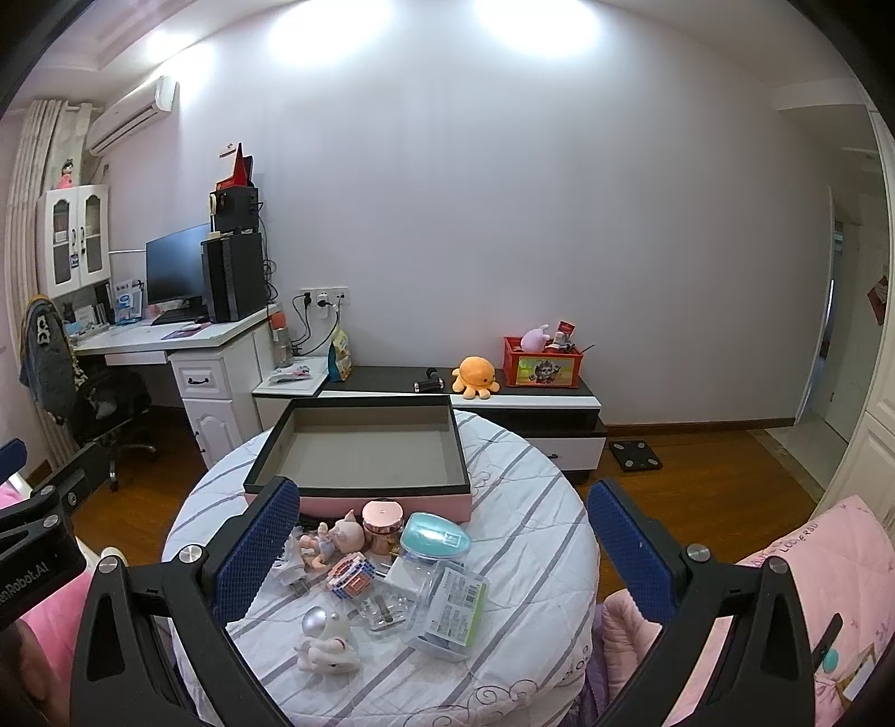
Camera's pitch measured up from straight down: 69 deg
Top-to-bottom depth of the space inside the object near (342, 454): 49 mm
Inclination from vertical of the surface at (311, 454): 89 deg
